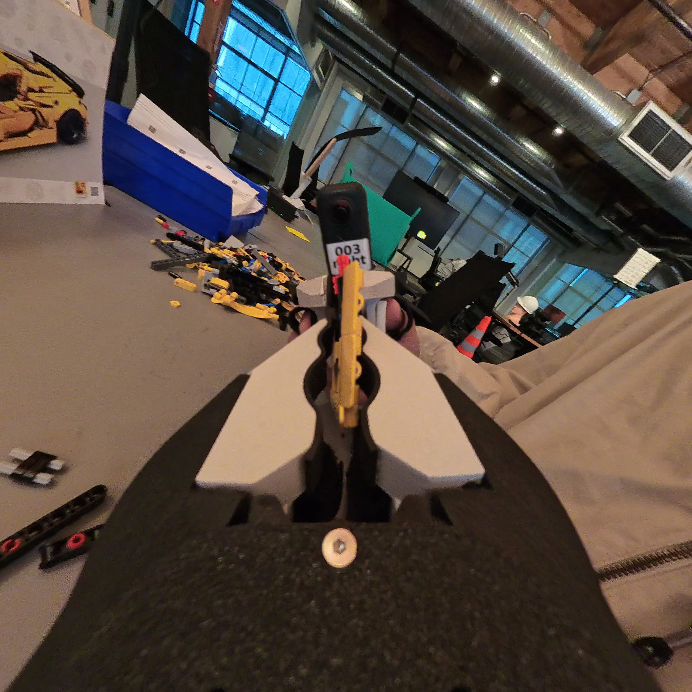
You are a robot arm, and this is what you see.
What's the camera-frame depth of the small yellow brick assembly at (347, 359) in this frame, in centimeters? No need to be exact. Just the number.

11

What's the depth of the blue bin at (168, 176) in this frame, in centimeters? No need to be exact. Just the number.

47

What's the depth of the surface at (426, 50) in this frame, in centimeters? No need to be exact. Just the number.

395

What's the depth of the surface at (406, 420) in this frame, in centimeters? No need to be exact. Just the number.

8

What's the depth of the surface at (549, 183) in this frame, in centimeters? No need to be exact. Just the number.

437

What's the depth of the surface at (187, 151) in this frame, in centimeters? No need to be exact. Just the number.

60

